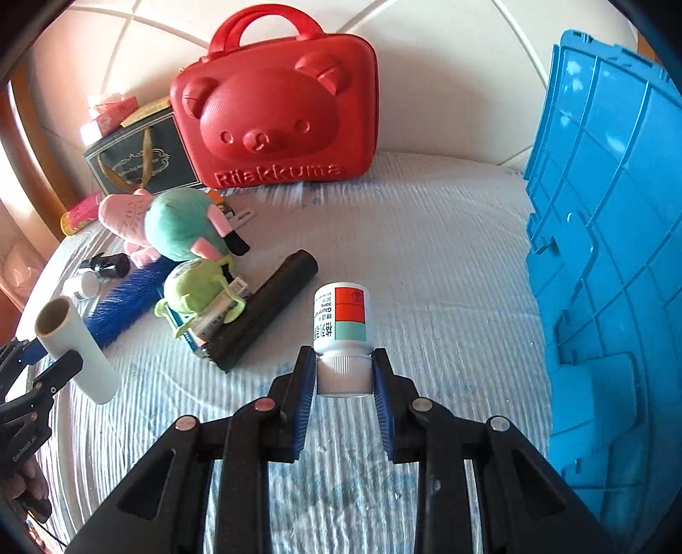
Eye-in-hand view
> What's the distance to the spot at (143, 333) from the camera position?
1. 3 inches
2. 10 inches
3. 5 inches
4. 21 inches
2.
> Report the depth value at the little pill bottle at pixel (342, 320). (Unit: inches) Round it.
4 inches.
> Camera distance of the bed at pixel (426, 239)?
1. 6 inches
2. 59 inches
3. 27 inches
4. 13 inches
4.
